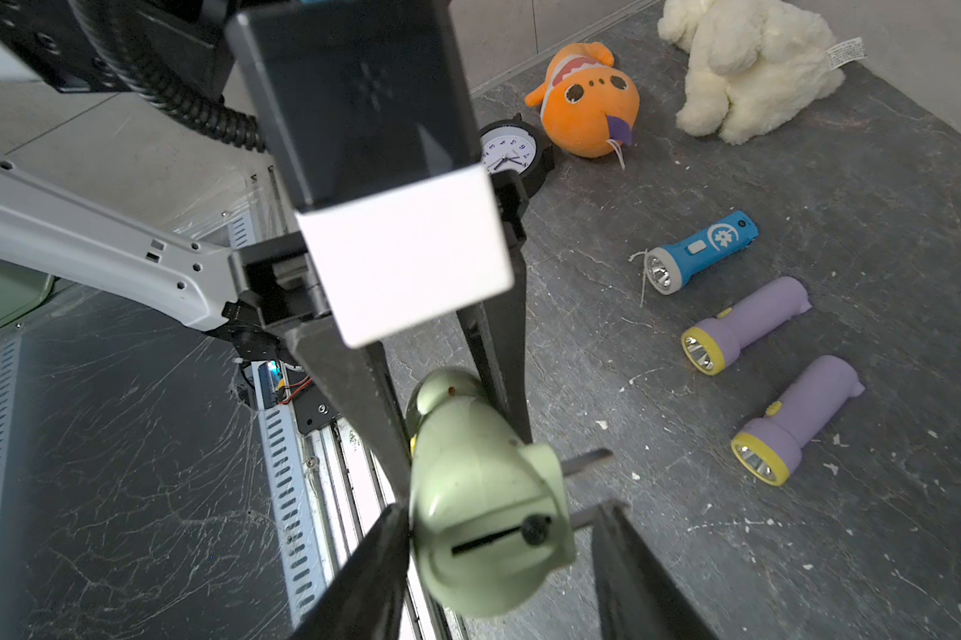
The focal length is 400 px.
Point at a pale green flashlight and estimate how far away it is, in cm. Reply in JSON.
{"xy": [486, 491], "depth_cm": 9.6}
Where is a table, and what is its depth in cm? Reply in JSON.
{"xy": [886, 242], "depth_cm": 42.4}
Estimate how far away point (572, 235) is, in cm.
49.7
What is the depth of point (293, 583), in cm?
39.8
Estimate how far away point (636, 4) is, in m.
0.70
